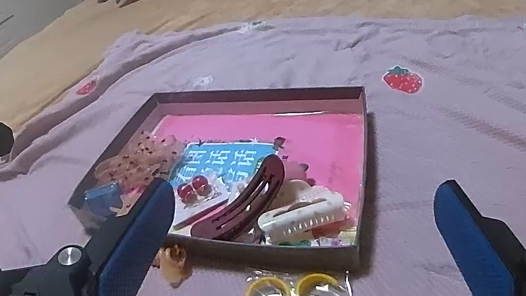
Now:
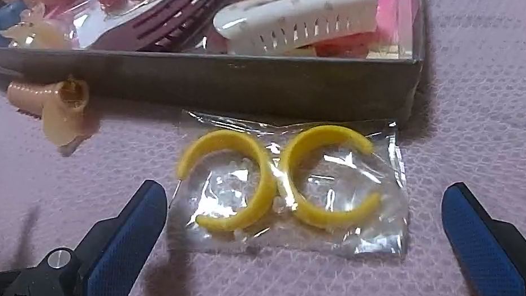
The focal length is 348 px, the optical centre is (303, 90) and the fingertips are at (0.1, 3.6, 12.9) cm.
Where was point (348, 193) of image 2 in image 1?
out of view
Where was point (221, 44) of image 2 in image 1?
[262, 232]
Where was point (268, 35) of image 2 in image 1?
[286, 228]
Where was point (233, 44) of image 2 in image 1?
[269, 234]
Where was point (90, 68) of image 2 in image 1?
[187, 243]
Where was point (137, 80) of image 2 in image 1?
[216, 251]
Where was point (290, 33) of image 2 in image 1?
[298, 226]
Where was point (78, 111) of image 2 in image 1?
[181, 264]
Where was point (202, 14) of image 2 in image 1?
[250, 217]
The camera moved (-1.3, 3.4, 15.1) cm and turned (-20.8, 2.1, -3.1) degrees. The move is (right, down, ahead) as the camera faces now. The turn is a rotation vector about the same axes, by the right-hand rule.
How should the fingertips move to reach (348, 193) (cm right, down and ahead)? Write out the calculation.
Same point in image 1: out of view, so can't triangulate
Estimated depth ≈ 11.7 cm
Right of the camera = (x - centre x) · depth / focal length = (348 - 303) · 11.7 / 348 = 1.5 cm
Down from the camera = (y - centre y) · depth / focal length = (193 - 90) · 11.7 / 348 = 3.5 cm
From the fingertips = (right, down, depth) - fingertips = (1.5, 3.5, 11.7) - (0.1, 3.6, 12.9) = (1.4, -0.1, -1.2) cm
Would the fingertips close on that exact spot? yes
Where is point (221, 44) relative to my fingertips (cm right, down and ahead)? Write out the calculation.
Same point in image 1: (262, 232)
Lens distortion: too large to triangulate
Estimated depth ≈ 15.2 cm
Right of the camera = (x - centre x) · depth / focal length = (221 - 303) · 15.2 / 348 = -3.6 cm
Down from the camera = (y - centre y) · depth / focal length = (44 - 90) · 15.2 / 348 = -2.0 cm
From the fingertips = (right, down, depth) - fingertips = (-3.6, -2.0, 15.2) - (0.1, 3.6, 12.9) = (-3.7, -5.6, 2.3) cm
Would the fingertips close on that exact spot? no
